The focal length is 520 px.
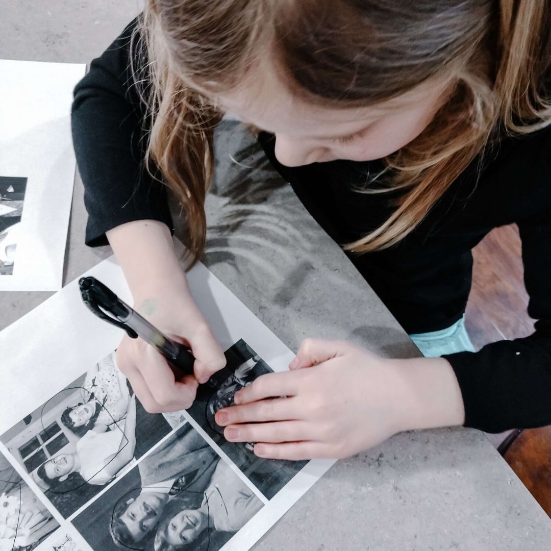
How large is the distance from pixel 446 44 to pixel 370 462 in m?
0.32

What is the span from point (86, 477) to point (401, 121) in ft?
1.21

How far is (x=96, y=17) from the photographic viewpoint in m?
0.62

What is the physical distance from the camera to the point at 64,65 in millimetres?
598

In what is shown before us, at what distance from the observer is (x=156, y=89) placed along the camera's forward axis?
50cm

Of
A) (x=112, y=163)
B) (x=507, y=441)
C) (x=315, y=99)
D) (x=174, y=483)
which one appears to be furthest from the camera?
(x=507, y=441)

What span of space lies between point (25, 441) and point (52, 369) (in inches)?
2.4

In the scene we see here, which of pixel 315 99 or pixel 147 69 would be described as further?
pixel 147 69

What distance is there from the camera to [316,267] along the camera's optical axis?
500 millimetres

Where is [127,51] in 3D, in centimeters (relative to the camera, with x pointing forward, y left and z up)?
(55, 16, 23)

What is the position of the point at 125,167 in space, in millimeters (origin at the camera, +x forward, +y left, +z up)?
(527, 152, 109)

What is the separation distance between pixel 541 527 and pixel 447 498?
75 mm

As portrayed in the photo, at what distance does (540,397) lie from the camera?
1.51 feet

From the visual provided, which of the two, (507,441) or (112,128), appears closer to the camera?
(112,128)

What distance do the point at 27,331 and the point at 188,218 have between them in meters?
0.18

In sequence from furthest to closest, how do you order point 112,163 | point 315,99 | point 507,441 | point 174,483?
point 507,441, point 112,163, point 174,483, point 315,99

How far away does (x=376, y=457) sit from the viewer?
0.43 meters

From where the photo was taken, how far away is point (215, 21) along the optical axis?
11.7 inches

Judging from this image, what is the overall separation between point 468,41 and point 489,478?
0.33m

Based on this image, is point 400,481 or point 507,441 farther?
point 507,441

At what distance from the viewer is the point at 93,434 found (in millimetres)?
433

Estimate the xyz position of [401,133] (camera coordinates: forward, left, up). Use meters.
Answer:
(0.40, -0.10, 0.11)

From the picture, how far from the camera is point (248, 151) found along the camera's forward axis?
0.56 meters
